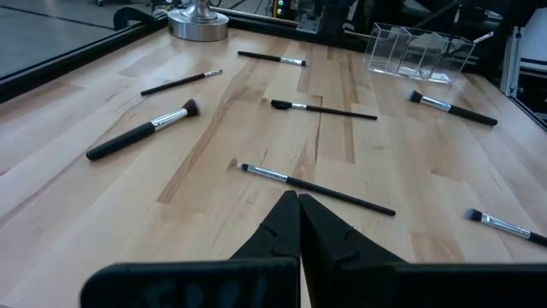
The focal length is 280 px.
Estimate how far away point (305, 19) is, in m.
0.70
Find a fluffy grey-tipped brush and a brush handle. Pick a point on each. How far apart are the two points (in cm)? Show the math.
Fluffy grey-tipped brush: pixel (473, 215), depth ≈ 25.1 cm
Brush handle: pixel (143, 131), depth ≈ 28.2 cm
Offset in the image plane ≈ 32.7 cm
Depth offset = 28.2 - 25.1 = 3.1 cm
Straight-line distance = √(offset in the image plane² + depth offset²) = √(32.7² + 3.1²) = 32.8 cm
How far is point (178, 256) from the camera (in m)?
0.19
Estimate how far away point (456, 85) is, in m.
0.56
